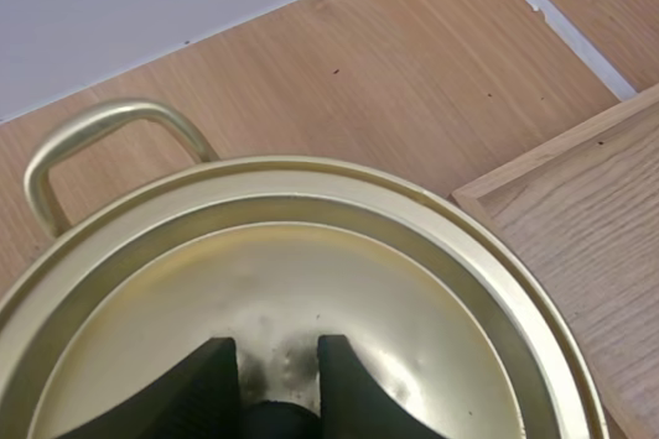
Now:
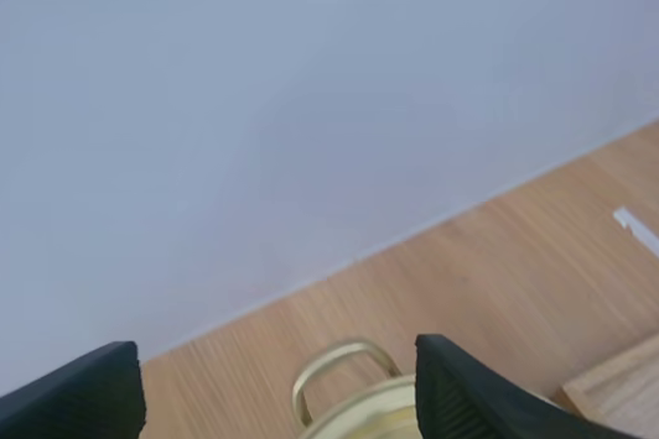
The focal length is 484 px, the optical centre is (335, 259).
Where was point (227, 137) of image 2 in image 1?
out of view
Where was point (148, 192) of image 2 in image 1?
out of view
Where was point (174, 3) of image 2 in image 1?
out of view
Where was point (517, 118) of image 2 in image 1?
out of view
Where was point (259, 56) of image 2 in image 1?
out of view
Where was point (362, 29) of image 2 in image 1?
out of view
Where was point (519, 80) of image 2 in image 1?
out of view
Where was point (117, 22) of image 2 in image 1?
out of view
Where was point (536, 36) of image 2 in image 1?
out of view
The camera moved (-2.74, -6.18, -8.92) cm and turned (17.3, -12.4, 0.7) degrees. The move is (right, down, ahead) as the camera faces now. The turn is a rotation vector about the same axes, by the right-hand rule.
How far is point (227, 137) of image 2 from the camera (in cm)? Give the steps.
Same point in image 1: out of view, so can't triangulate
Estimated depth ≈ 23.6 cm
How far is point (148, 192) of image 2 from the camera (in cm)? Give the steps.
Same point in image 1: out of view, so can't triangulate
Estimated depth ≈ 24.0 cm
